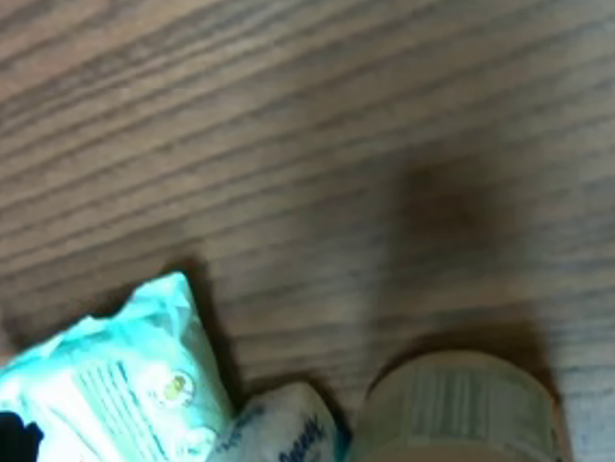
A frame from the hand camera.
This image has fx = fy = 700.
Please report the distance between the lens and the spot at pixel (363, 234). A rough figure will do. Answer: The spot at pixel (363, 234) sits 210 millimetres from the camera.
At what distance from the camera does the spot at pixel (335, 180) appear? A rough figure will do. Answer: The spot at pixel (335, 180) has a depth from the camera of 206 millimetres.
How far is the spot at pixel (499, 240) from where the picture was taken? A rough figure will do. Answer: The spot at pixel (499, 240) sits 200 millimetres from the camera.
What distance separates the spot at pixel (238, 154) from the camera? A rough figure will do. Answer: Measured from the camera, the spot at pixel (238, 154) is 211 millimetres away.
How much distance separates the camera from the spot at pixel (149, 16)? A rough figure will do. Answer: The distance between the lens and the spot at pixel (149, 16) is 205 millimetres.
Between the spot at pixel (238, 154) and the spot at pixel (231, 447), what's the distance? A rough figure will do. Answer: The direct distance between the spot at pixel (238, 154) and the spot at pixel (231, 447) works out to 84 millimetres.
Depth of the spot at pixel (80, 14) from the viewer? A rough figure will do. Answer: Judging by eye, the spot at pixel (80, 14) is 210 millimetres from the camera.
If you measured straight from the spot at pixel (363, 234) to the spot at pixel (499, 240) with a ruler, what would you get? A rough figure will do. Answer: The real-world distance between the spot at pixel (363, 234) and the spot at pixel (499, 240) is approximately 40 millimetres.
